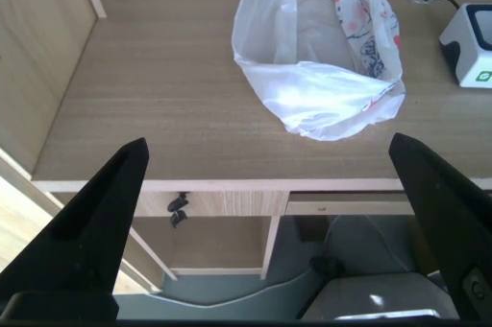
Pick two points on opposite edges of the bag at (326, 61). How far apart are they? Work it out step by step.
Physical size ≈ 20.6 cm
Edge pixels: (235, 61), (400, 61)
Apparent size = 400 - 235 = 165 px
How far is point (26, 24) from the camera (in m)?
0.365
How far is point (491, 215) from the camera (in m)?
0.083
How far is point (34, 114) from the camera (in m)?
0.380
